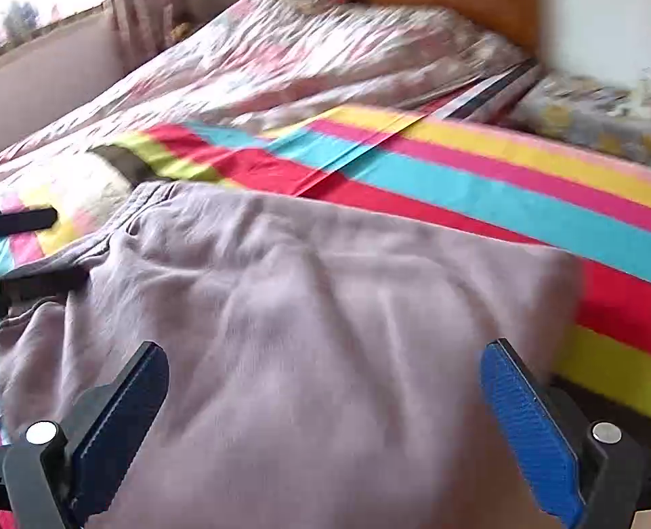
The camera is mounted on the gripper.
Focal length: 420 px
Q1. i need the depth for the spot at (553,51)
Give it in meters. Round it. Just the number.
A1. 1.19

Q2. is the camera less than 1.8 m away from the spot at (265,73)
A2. Yes

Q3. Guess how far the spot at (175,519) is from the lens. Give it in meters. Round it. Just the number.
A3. 0.14

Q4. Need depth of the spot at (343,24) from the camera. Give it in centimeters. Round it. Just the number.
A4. 135

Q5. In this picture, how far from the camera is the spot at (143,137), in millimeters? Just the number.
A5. 569

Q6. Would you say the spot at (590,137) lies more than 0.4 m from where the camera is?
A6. Yes

